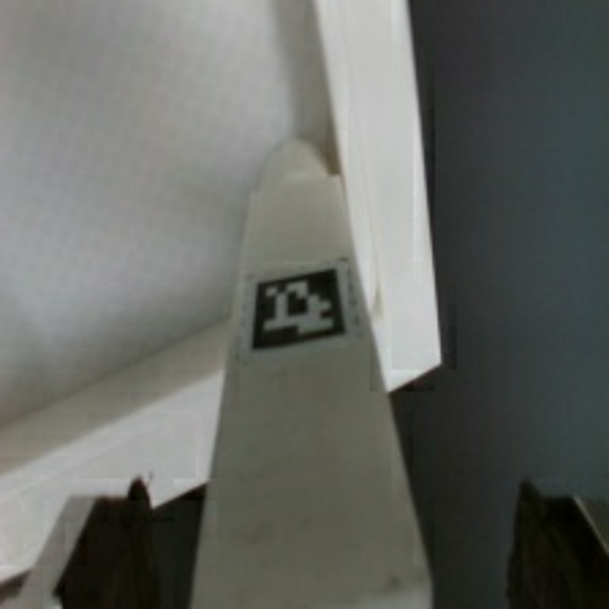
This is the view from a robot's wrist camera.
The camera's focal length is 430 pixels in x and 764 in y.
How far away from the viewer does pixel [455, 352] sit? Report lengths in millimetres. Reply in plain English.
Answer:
In camera coordinates, pixel [455, 352] has a depth of 207 mm.
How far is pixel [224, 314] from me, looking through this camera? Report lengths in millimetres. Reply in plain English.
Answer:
Pixel [224, 314] sits 190 mm from the camera.
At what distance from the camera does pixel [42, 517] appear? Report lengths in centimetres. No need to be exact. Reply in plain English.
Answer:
In camera coordinates, pixel [42, 517] has a depth of 18 cm.
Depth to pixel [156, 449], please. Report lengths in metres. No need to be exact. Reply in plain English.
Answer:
In this image, the depth of pixel [156, 449] is roughly 0.18 m.
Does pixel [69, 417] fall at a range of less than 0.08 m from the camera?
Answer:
no
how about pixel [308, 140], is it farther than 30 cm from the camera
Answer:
no
